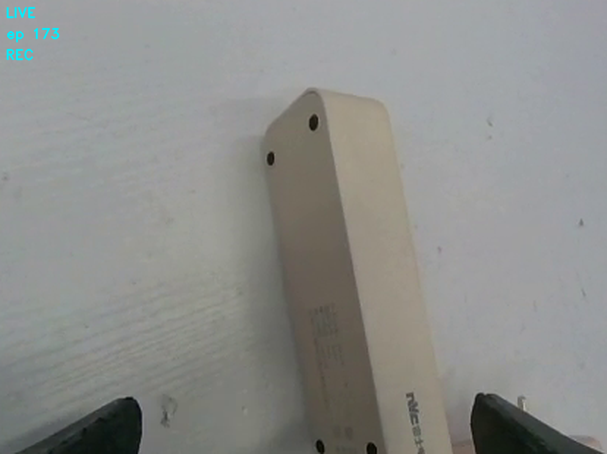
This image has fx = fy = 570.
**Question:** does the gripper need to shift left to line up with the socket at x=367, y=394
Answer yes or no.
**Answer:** No.

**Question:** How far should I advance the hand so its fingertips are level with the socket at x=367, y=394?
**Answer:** 2.2 cm.

